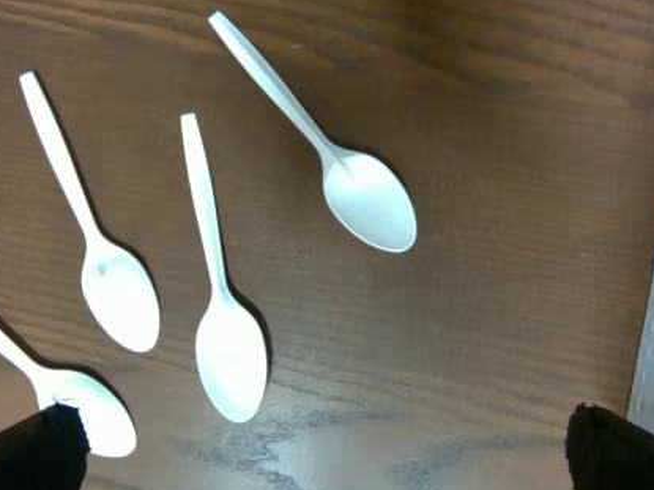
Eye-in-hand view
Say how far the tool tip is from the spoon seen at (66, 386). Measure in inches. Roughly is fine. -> 9
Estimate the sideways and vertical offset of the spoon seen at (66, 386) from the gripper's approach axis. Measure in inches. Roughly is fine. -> 6 left, 5 down
